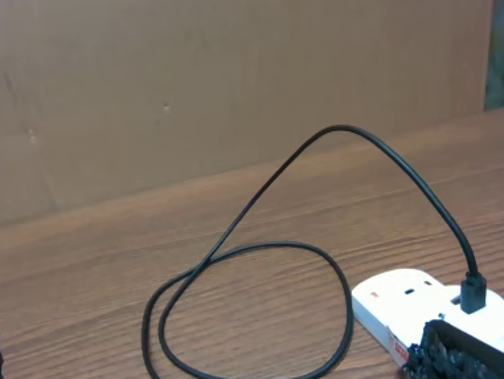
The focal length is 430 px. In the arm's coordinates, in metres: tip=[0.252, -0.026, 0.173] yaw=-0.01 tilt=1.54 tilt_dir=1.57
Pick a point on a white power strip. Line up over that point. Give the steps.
White power strip: at (402, 298)
Where the gripper would land: below the image
Error right in the image ≈ 0.107 m
Error up in the image ≈ 0.173 m
Image right, in the arm's axes = (cos(yaw), sin(yaw)) = (cos(-0.01), sin(-0.01)) = (1.000, -0.010)
Image up, in the arm's axes = (-sin(yaw), cos(yaw)) = (0.010, 1.000)
Move = error right * image right + error up * image up = 0.107 * (1.000, -0.010) + 0.173 * (0.010, 1.000) = (0.109, 0.172) m
Goal = tip + move = (0.252, -0.026) + (0.109, 0.172) = (0.361, 0.146) m
Distance to move = sqrt(0.109^2 + 0.172^2) = 0.204 m
Lined up to begin with (within 0.02 m)? 0.204 >= 0.02, so no
